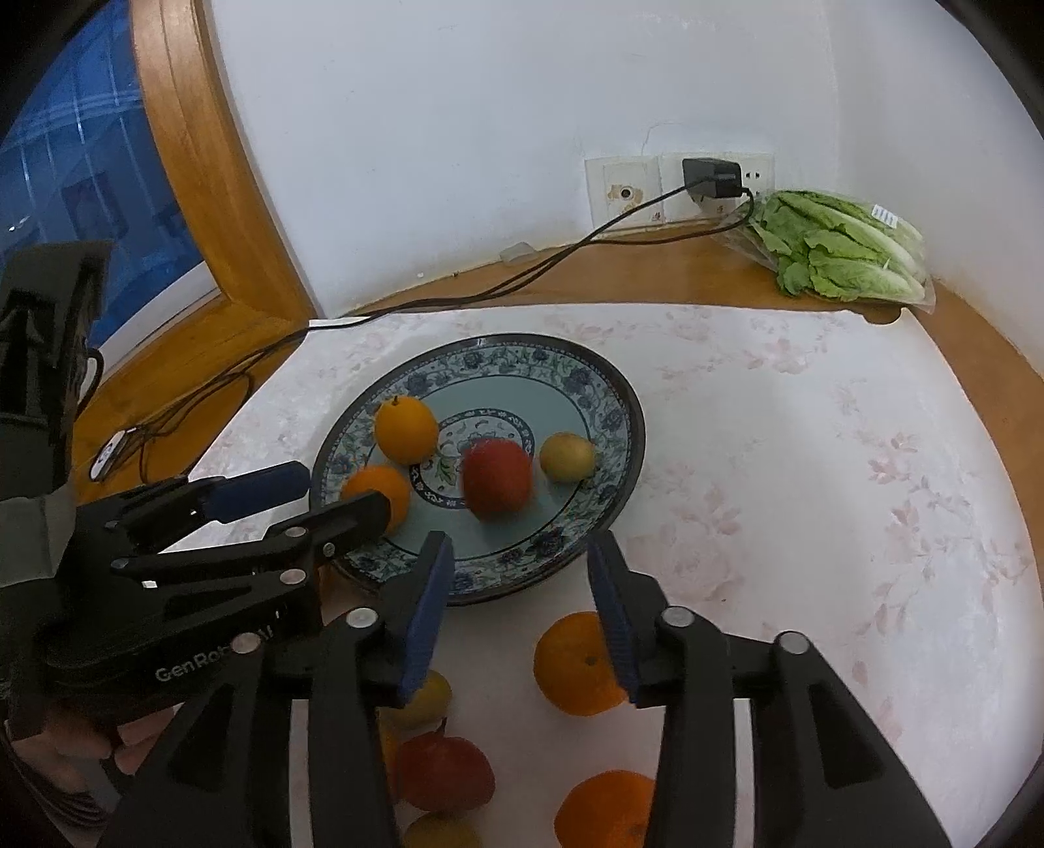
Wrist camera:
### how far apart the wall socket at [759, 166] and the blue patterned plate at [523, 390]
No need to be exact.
about 45 cm

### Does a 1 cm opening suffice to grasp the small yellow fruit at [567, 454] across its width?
nope

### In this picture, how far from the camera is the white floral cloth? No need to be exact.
about 15 cm

